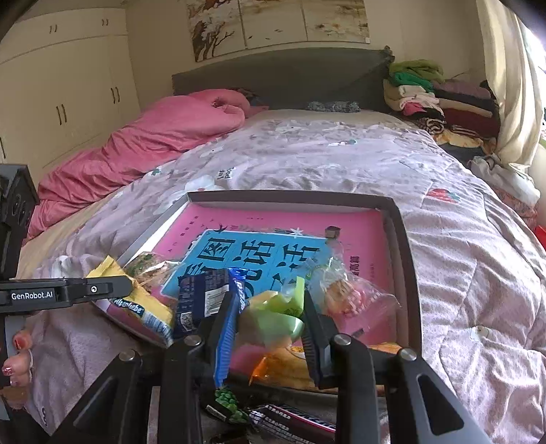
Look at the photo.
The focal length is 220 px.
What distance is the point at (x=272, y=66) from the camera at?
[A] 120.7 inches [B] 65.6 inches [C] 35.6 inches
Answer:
[B]
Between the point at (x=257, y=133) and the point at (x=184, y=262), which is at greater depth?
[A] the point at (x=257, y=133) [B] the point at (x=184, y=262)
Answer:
[A]
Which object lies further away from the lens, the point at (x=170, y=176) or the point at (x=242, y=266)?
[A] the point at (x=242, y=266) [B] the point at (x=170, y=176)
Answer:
[B]
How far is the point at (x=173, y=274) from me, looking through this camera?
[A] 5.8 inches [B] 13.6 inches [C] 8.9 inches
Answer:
[C]
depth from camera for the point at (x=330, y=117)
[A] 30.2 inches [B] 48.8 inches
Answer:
[B]
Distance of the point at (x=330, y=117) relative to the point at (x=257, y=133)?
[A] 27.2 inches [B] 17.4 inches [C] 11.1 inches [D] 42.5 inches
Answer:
[A]
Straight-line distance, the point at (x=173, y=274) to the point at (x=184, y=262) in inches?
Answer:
0.8 inches
